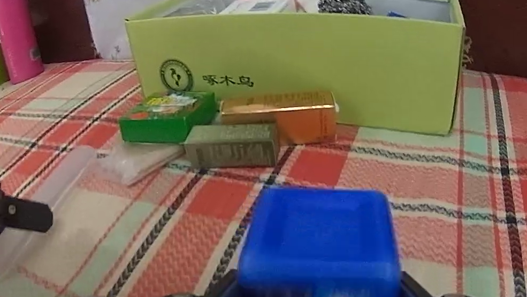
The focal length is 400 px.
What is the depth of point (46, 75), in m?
0.475
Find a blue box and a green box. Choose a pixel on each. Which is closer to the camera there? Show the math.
Blue box: at (319, 273), depth ~ 10.9 cm
Green box: at (390, 72), depth ~ 26.5 cm
Compare the depths: 10.9 < 26.5
Answer: blue box
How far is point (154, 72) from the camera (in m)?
0.321
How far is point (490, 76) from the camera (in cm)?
37.1
